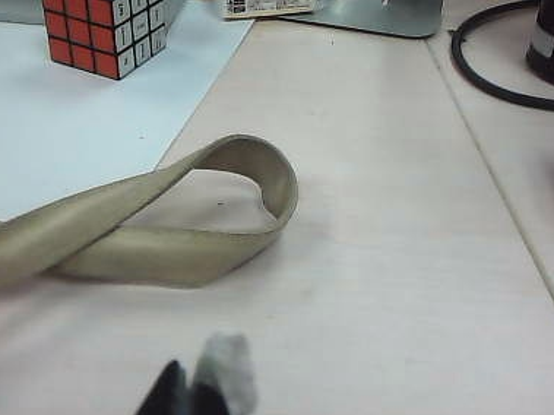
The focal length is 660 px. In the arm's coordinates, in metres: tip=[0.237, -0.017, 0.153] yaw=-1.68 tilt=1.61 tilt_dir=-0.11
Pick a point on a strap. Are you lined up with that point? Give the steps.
Strap: pixel (141, 233)
Spot straight below the gripper: below the picture
Gap right in the picture ≈ -0.041 m
Gap up in the picture ≈ 0.157 m
Picture right, in the arm's axes = (cos(yaw), sin(yaw)) = (cos(-1.68), sin(-1.68)) = (-0.109, -0.994)
Picture up, in the arm's axes = (-sin(yaw), cos(yaw)) = (0.994, -0.109)
Move = gap right × picture right + gap up × picture up = -0.041 × (-0.109, -0.994) + 0.157 × (0.994, -0.109) = (0.161, 0.024) m
New position = tip + move = (0.237, -0.017) + (0.161, 0.024) = (0.398, 0.007) m
Distance to move = √(0.161² + 0.024²) = 0.163 m
Lined up (within 0.02 m)? 0.163 ≥ 0.02, so no
